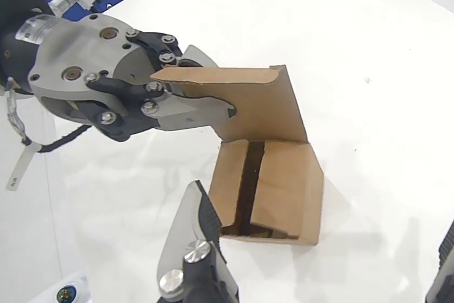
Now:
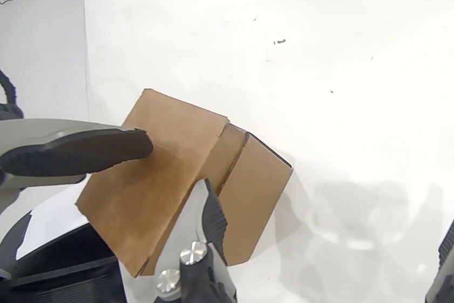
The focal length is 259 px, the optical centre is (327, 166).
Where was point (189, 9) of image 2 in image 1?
hidden
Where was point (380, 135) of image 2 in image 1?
hidden
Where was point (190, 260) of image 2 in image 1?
on the gripper
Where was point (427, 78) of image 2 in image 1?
[332, 159]
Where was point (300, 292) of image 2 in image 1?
out of view
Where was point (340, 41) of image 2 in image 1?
hidden
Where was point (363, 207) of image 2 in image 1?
[298, 265]
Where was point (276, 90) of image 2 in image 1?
hidden
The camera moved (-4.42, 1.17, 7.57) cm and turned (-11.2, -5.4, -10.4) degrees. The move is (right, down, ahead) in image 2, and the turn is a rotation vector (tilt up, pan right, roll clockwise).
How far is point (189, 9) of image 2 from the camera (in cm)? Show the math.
In image 1: hidden, so can't triangulate
Depth by eye ≈ 27.5 cm
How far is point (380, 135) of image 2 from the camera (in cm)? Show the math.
In image 1: hidden, so can't triangulate
Depth by eye ≈ 21.1 cm
